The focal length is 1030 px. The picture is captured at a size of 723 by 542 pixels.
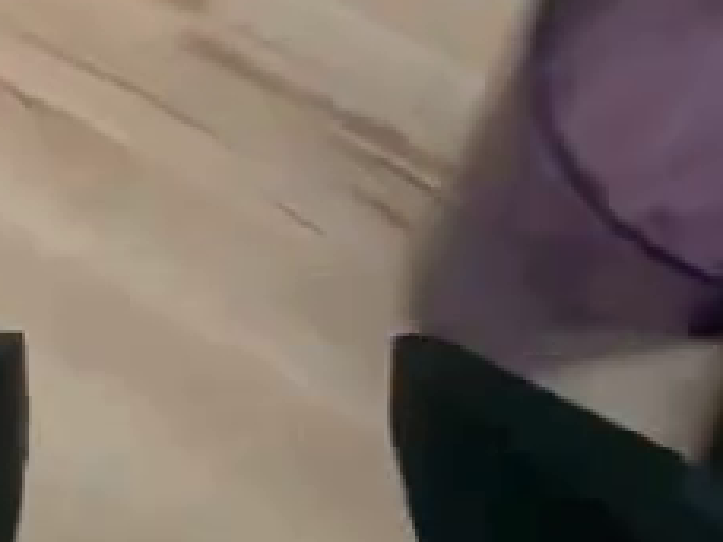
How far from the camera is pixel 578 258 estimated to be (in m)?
0.268

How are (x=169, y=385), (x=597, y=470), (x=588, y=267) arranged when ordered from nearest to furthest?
(x=597, y=470)
(x=588, y=267)
(x=169, y=385)

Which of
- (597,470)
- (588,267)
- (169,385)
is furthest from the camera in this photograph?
(169,385)

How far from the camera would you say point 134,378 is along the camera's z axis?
1.087 ft

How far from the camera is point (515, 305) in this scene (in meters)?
0.317

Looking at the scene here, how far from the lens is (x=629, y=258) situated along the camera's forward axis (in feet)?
0.819

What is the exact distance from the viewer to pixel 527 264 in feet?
0.953

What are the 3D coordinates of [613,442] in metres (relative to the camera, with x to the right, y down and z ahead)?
(0.019, 0.013, 0.086)

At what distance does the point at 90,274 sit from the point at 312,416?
0.086 metres

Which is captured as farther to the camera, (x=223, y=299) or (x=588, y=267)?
(x=223, y=299)

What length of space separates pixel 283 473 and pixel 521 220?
114mm

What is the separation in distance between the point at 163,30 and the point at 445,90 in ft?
0.341

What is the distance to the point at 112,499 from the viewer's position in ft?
1.047

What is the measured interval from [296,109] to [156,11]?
0.063 metres

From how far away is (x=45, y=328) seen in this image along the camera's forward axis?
330 millimetres

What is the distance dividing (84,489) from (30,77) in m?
0.146

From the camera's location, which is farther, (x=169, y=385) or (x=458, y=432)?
(x=169, y=385)

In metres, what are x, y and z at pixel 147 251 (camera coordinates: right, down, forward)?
(-0.072, -0.006, 0.344)

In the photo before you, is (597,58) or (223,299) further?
(223,299)

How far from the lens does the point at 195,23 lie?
0.372 m

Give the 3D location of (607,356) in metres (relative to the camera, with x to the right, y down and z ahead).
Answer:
(0.071, 0.025, 0.336)

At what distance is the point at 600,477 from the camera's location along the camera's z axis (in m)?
0.080

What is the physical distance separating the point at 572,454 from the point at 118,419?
0.263 metres
